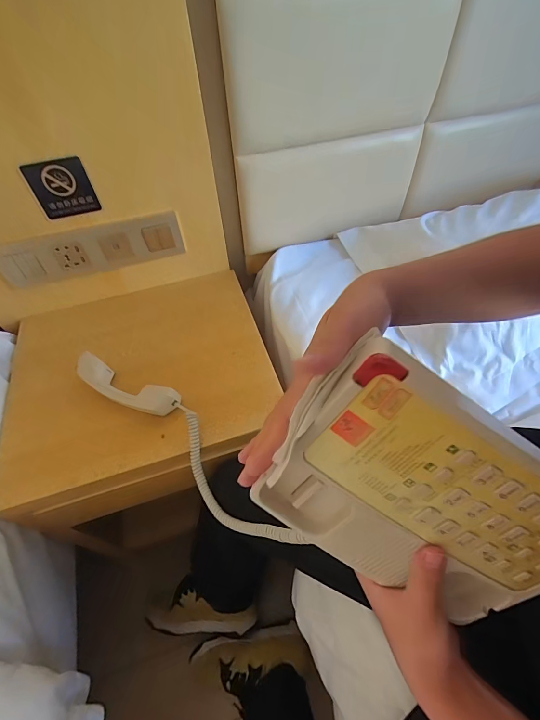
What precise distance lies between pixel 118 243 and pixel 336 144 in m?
0.476

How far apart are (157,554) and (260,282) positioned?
753 mm

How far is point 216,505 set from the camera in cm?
52.8

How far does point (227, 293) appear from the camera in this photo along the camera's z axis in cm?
79.8

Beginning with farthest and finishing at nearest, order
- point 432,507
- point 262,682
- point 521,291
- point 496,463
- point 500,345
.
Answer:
point 262,682
point 500,345
point 521,291
point 432,507
point 496,463

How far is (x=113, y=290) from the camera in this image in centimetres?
78.4

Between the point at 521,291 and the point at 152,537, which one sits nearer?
the point at 521,291

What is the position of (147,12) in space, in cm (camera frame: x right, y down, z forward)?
(-17.0, -47.9, 46.9)

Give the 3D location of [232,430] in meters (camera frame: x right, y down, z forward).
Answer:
(-0.064, 0.120, 0.579)

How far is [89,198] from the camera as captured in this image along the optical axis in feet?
2.015

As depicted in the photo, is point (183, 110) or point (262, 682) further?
point (262, 682)

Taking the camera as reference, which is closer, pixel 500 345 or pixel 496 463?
pixel 496 463

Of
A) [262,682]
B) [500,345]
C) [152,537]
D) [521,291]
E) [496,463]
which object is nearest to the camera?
[496,463]

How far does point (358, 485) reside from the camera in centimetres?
24.3

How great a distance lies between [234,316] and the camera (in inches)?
29.42

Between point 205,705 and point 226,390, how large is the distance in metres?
0.763

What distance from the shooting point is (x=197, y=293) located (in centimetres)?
78.1

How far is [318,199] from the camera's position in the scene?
82.8cm

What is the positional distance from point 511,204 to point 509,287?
554 millimetres

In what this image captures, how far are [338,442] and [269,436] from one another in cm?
4.8

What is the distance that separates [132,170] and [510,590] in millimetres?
825

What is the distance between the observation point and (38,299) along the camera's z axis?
0.752 m

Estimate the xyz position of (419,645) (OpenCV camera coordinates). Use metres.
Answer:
(0.115, 0.220, 0.265)
